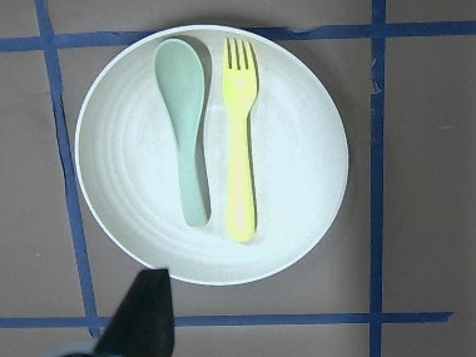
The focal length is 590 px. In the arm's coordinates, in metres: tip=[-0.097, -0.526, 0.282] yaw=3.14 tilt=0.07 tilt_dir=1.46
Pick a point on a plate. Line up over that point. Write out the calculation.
Plate: pixel (125, 160)
Where the gripper would land: (331, 87)
Offset right in the image ≈ -0.157 m
Offset up in the image ≈ -0.054 m
Image right, in the arm's axes = (cos(yaw), sin(yaw)) = (cos(3.14), sin(3.14)) = (-1.000, 0.002)
Image up, in the arm's axes = (-sin(yaw), cos(yaw)) = (-0.002, -1.000)
Move = offset right * image right + offset up * image up = -0.157 * (-1.000, 0.002) + (-0.054) * (-0.002, -1.000) = (0.157, 0.054) m
Goal = tip + move = (-0.097, -0.526) + (0.157, 0.054) = (0.060, -0.472) m
Length of the move = sqrt(0.157^2 + 0.054^2) = 0.166 m
Lined up already (within 0.02 m)? 0.166 >= 0.02, so no
